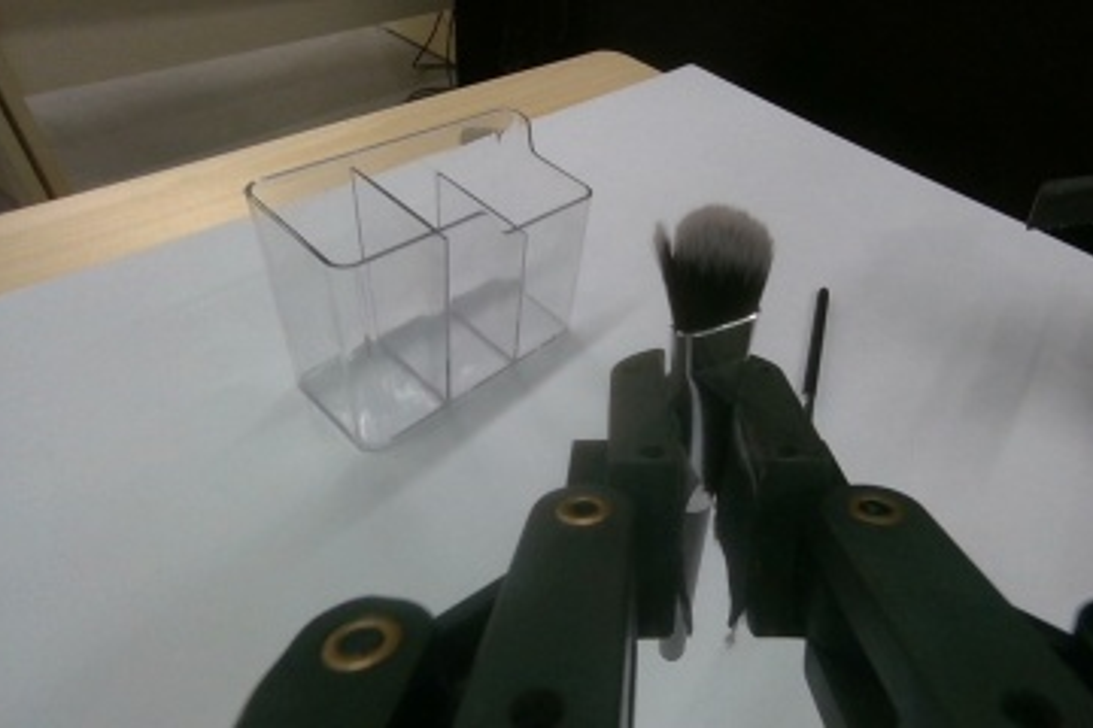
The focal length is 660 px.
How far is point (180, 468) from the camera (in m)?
0.260
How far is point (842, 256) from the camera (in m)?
0.456
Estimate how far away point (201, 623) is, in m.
0.223
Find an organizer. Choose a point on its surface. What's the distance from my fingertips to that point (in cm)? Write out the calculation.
Where the fingertips would meet: pixel (685, 407), depth ~ 11.4 cm
Organizer: pixel (420, 232), depth ~ 24.7 cm
Ahead = object depth - fingertip depth = 24.7 - 11.4 = 13.3 cm
Right of the fingertips ~ -8.8 cm
Down from the fingertips ~ -5.7 cm
Total distance = sqrt(ahead**2 + right**2 + down**2) = sqrt(13.3**2 + (-8.8)**2 + (-5.7)**2) = 16.9 cm
